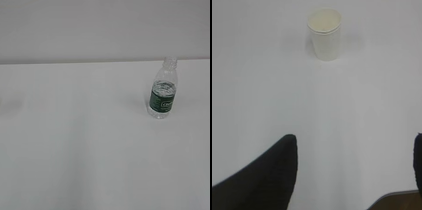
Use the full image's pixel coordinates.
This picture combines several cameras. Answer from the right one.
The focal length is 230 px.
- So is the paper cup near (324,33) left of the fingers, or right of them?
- Going by the photo, left.
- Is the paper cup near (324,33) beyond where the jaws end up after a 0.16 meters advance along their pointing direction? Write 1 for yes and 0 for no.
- 1
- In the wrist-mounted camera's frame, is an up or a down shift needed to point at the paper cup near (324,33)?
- It has to go up to point at the paper cup near (324,33).
